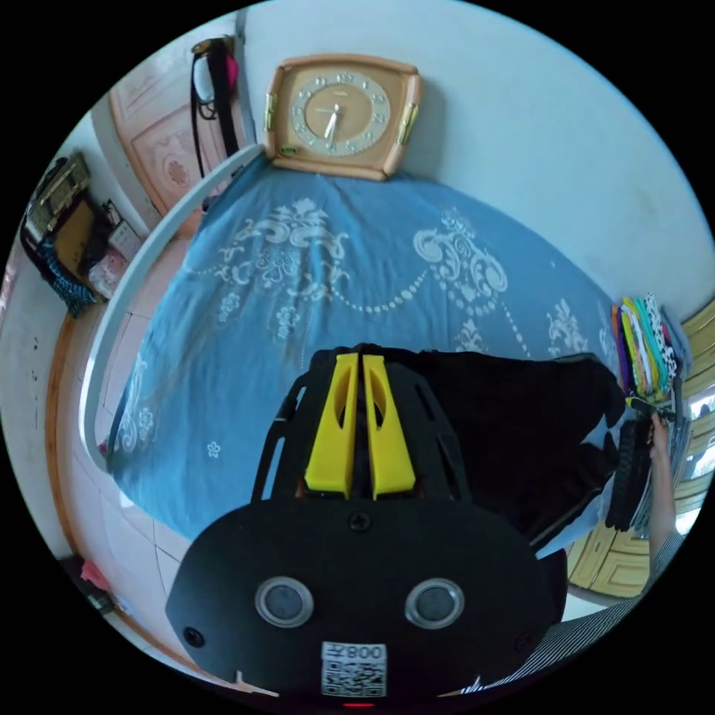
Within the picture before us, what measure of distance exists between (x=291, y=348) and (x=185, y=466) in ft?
1.313

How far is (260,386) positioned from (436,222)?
79.4 centimetres

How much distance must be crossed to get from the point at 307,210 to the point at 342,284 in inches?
13.42

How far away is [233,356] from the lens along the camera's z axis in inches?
17.71

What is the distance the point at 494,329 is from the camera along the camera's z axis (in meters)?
0.562

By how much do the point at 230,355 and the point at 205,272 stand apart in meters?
0.290

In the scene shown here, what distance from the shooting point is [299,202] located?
0.595 meters

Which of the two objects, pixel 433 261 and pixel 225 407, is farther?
pixel 433 261

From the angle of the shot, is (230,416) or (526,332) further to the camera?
(526,332)

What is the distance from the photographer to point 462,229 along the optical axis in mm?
655

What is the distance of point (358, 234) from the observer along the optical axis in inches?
22.86

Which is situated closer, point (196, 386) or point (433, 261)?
point (196, 386)

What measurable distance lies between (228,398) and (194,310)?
274mm

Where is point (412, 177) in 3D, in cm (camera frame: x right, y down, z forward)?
(23.8, -83.8, 71.0)

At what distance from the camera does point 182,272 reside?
0.474 meters

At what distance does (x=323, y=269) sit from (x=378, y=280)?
154 millimetres

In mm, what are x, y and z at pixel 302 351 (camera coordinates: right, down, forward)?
(-135, -27, 476)

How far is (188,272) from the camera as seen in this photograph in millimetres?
476

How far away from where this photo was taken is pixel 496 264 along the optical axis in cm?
63.3

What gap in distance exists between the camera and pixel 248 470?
0.388 meters

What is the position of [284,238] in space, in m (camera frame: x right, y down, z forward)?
(-0.231, -0.377, 0.550)
